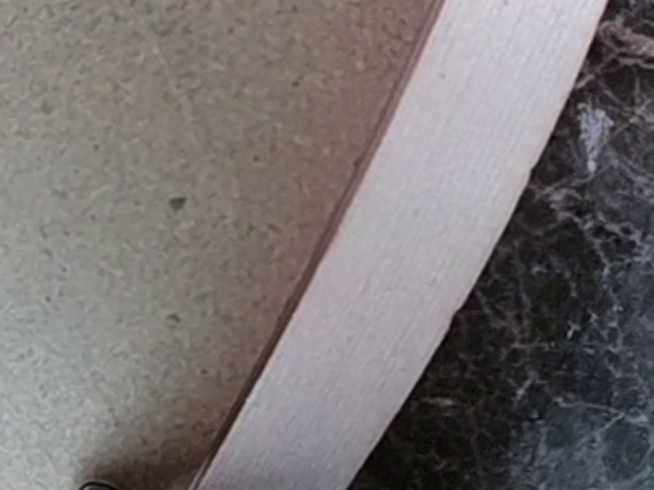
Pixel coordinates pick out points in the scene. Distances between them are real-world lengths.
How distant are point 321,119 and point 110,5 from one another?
3.1cm

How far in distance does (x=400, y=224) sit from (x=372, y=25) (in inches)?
0.99

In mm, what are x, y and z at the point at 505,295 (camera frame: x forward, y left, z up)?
(94, -25, -7)

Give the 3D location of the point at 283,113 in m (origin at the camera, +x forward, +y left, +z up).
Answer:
(0.086, 0.005, 0.016)

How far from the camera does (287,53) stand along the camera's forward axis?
8.4cm

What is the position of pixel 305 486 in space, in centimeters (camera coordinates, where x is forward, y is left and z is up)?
(8.6, 0.2, -3.1)

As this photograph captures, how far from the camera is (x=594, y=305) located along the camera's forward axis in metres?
0.094

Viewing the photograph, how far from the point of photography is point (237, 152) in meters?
0.087

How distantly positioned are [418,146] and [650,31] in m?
0.039

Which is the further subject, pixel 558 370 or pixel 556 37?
pixel 558 370

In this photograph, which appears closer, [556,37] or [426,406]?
[556,37]

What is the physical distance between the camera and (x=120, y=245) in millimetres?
90

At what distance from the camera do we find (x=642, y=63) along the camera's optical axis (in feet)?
0.281

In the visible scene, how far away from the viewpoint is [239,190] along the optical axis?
0.288 feet

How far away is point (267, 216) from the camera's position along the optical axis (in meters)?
0.089

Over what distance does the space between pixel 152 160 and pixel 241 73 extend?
16 millimetres

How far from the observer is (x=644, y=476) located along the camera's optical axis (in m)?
0.099

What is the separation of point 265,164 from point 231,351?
2.6 cm

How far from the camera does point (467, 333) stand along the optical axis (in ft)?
0.315

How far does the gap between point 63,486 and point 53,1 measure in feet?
0.240

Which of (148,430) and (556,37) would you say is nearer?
(556,37)
